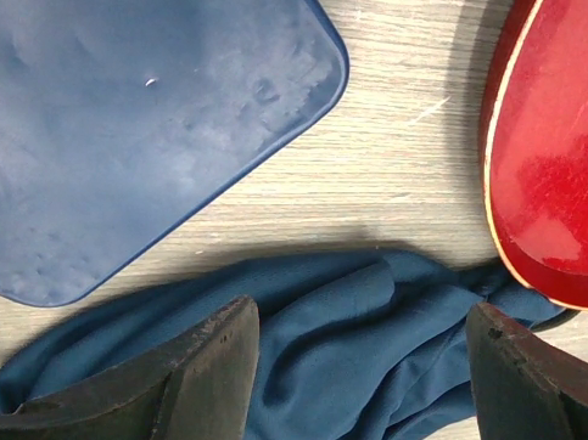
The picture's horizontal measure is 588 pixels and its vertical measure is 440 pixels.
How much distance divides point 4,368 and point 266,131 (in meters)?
0.181

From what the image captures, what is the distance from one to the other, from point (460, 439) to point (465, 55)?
1.145ft

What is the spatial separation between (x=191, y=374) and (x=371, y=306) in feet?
0.603

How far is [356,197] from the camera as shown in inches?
10.28

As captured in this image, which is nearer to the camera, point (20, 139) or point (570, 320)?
point (20, 139)

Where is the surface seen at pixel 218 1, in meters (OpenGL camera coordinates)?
(-0.025, 0.075, -0.190)

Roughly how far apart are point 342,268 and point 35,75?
0.500 ft

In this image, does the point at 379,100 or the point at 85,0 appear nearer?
the point at 85,0

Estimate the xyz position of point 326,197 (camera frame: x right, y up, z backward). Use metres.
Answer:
(0.017, 0.011, -0.258)

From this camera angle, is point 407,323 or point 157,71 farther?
point 407,323

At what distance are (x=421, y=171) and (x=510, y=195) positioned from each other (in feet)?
0.181

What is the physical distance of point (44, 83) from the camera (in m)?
0.198

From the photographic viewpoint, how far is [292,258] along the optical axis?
0.268m

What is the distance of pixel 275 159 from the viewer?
24.1 cm

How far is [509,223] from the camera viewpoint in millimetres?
282

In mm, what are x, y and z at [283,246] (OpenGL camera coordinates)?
(-5, -14, -272)

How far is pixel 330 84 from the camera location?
21.3 cm

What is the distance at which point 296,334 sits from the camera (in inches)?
10.22

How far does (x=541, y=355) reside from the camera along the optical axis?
0.093 m

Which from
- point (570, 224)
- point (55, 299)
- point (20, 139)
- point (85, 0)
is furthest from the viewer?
point (570, 224)

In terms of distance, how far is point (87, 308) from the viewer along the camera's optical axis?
27.4 centimetres

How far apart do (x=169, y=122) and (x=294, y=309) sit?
0.337 feet

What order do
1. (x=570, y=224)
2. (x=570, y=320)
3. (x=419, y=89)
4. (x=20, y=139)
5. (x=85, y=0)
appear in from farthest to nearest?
(x=570, y=320) → (x=570, y=224) → (x=419, y=89) → (x=20, y=139) → (x=85, y=0)
